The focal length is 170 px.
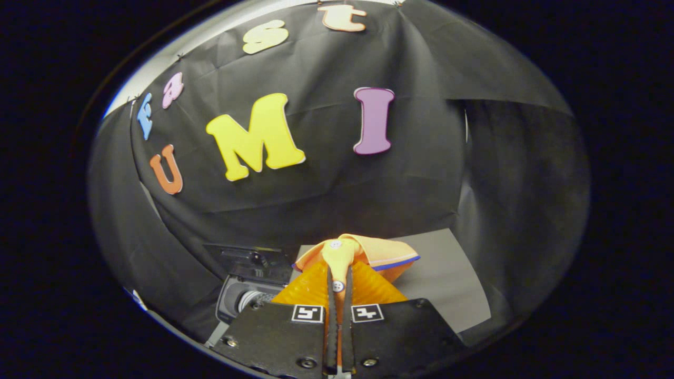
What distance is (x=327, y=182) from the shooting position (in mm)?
662

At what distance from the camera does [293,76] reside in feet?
1.387

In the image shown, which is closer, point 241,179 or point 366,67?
point 366,67

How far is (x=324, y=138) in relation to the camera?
22.27 inches

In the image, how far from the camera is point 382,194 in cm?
70.6

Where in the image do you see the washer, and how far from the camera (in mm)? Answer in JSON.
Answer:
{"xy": [247, 295], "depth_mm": 477}

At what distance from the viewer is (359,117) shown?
20.93 inches

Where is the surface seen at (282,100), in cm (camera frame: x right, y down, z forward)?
(-19.9, -35.1, 46.5)

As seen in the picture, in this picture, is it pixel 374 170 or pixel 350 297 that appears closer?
pixel 350 297

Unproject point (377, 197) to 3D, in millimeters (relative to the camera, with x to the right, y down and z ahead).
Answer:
(151, 28, 714)

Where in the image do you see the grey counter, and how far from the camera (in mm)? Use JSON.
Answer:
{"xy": [453, 279], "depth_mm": 226}

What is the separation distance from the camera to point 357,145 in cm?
58.8

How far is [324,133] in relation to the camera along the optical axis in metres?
0.555

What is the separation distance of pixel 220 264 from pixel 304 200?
1.541 feet

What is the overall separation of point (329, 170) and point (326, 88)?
0.350 metres

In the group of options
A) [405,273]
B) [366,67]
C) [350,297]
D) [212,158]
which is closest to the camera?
[350,297]

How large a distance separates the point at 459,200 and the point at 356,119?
0.545 metres

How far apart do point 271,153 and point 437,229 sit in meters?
0.787

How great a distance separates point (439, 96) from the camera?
0.419 metres

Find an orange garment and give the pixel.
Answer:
[368, 251]
